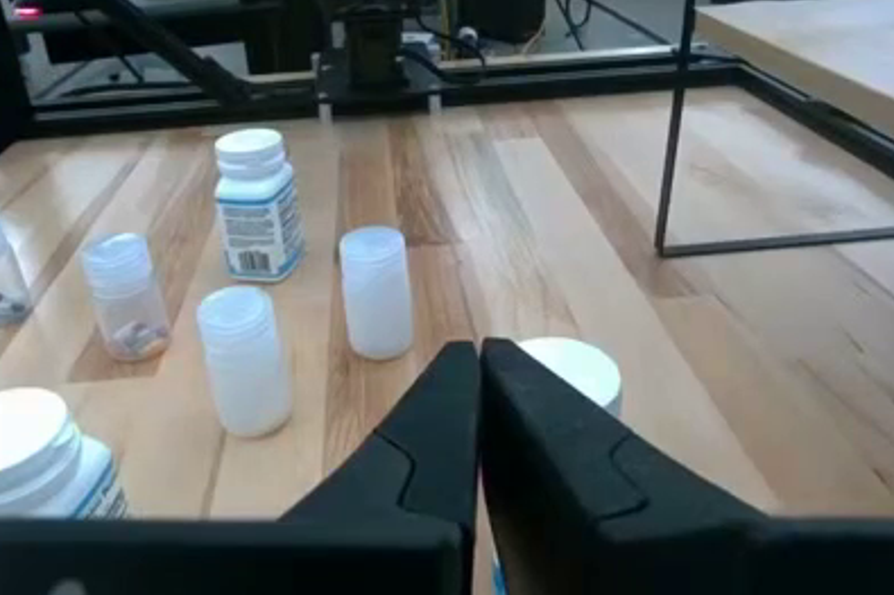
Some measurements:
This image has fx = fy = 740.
> If this photo were printed on thin paper and viewed from the printed side, on which side would the small translucent bottle at (121, 274) be: right or left?
left
> If the image is cropped to the columns between its left edge and the white-capped bottle at (256, 207)'s center, is the small translucent bottle at (121, 274)'s center inside the crop?
yes
